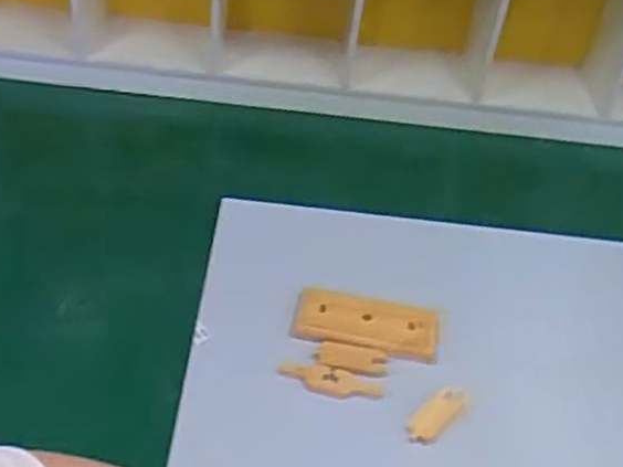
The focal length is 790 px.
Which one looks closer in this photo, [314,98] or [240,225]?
[240,225]

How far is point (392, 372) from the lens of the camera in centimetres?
70.4

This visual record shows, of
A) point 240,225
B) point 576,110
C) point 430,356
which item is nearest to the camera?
point 430,356

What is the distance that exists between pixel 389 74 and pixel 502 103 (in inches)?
14.12

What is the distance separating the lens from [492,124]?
2.471 meters

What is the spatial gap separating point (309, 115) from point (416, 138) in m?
0.350

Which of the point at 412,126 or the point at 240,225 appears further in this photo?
the point at 412,126

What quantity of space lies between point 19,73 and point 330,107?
0.966 metres

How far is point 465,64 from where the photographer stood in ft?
8.345

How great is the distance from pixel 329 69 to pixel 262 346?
74.11 inches

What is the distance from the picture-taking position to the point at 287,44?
2495 mm

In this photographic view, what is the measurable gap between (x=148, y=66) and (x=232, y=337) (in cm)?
183.2

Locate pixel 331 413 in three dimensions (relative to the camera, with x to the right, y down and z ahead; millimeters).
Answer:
(18, 161, 703)

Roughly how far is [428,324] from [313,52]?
188.7 centimetres

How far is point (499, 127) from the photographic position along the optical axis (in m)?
2.467

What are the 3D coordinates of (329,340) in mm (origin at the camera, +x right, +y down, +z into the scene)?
(17, 98, 716)

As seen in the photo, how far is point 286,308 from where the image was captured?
742 mm

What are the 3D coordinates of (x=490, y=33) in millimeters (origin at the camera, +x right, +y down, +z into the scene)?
(565, -630, 2518)

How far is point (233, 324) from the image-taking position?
729 millimetres

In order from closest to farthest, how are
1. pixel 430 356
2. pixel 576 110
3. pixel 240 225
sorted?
pixel 430 356
pixel 240 225
pixel 576 110

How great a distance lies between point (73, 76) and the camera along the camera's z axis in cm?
241.6

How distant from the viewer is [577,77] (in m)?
2.399

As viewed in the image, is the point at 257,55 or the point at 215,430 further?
the point at 257,55
